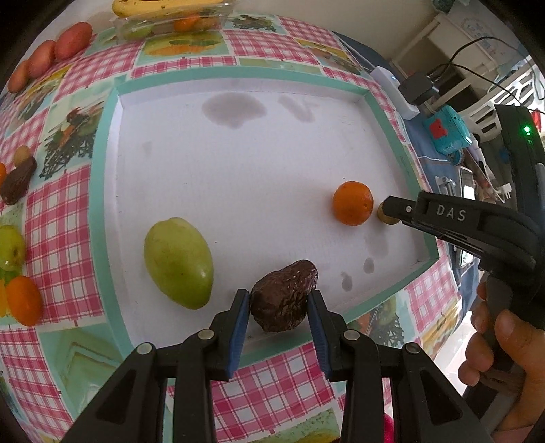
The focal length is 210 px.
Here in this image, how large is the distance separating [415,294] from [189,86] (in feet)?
1.05

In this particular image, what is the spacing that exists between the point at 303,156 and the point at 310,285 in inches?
4.50

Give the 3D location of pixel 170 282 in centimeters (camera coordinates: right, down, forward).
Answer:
(-5.4, 2.2, 9.6)

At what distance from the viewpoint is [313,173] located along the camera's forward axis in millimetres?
174

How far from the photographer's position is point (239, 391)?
12.1 cm

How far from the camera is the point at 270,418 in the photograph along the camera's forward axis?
0.393ft

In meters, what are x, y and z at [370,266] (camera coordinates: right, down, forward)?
(0.086, 0.024, 0.177)

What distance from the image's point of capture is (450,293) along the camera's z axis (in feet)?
0.73

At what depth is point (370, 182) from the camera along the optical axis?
19.7 centimetres

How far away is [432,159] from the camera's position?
10.79 inches

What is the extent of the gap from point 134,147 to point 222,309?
0.14m

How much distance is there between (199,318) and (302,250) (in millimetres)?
89

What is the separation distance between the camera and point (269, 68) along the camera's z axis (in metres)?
0.15

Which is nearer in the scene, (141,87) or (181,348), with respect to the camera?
(181,348)

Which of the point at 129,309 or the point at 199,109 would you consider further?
the point at 199,109

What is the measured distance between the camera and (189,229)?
0.11 metres

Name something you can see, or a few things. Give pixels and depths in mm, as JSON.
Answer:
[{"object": "white tray", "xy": [238, 164], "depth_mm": 153}, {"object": "dark avocado", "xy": [284, 300], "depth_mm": 107}, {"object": "green mango", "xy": [178, 262], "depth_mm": 95}]

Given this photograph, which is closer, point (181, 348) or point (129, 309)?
point (181, 348)
